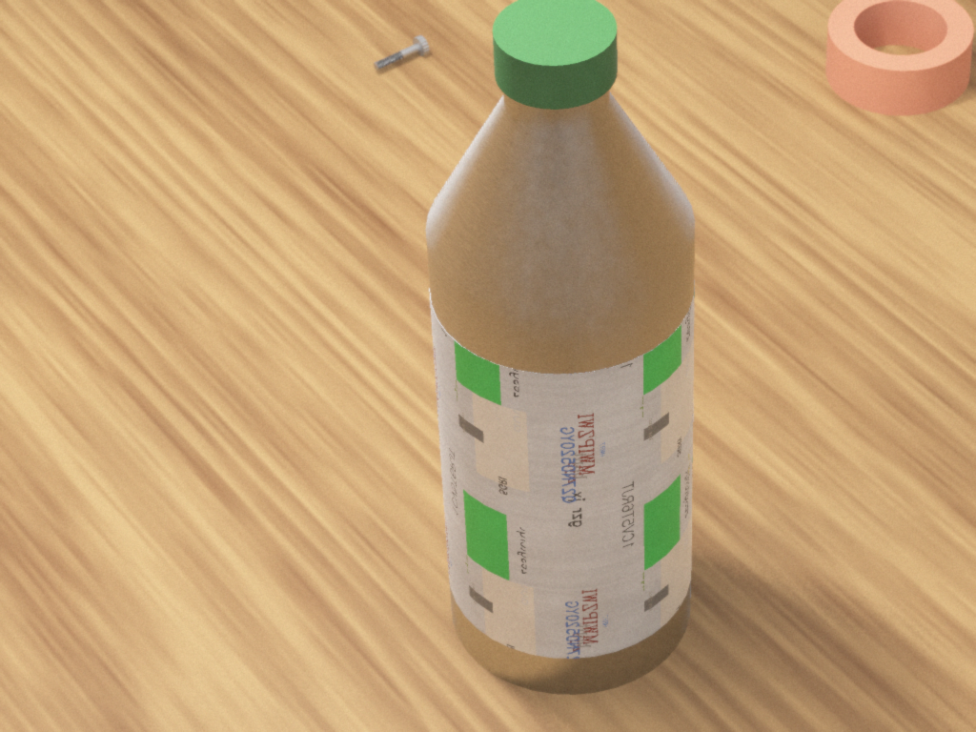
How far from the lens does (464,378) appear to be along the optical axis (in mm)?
759

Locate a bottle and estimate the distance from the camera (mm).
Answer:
(564, 369), 742 mm

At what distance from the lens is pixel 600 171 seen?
723 millimetres

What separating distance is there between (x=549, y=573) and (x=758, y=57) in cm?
30.7

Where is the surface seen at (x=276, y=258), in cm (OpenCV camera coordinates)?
(-6.9, -3.5, 96.8)

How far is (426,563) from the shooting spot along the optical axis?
33.99 inches

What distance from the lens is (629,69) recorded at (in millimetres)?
1037

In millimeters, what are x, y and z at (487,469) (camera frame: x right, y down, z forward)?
(0, 27, 775)

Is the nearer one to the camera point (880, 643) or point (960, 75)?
point (880, 643)

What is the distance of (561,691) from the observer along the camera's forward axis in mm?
823

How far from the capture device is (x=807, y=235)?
3.171ft

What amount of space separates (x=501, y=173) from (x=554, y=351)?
0.047 m

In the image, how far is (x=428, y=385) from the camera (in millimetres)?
920

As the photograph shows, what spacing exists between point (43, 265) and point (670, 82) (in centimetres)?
22.7

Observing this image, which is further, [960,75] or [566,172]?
[960,75]

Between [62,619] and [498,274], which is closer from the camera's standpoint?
[498,274]

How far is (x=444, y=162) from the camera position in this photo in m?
1.002

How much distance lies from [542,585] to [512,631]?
2.3 cm
